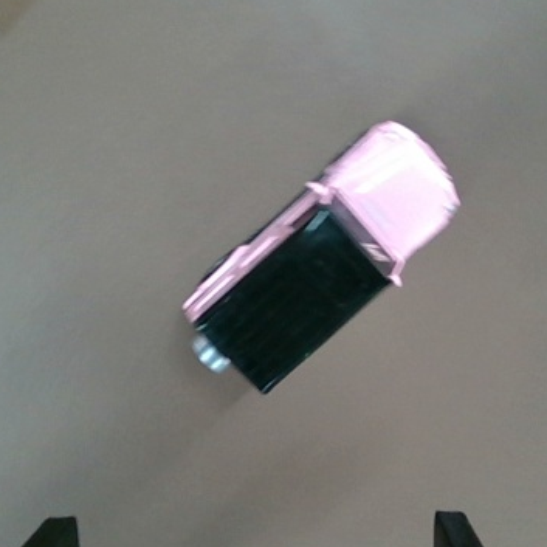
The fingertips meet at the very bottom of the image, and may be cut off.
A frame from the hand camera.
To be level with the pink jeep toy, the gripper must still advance 83 mm.
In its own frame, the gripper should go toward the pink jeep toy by 7 mm to the right and 61 mm up.
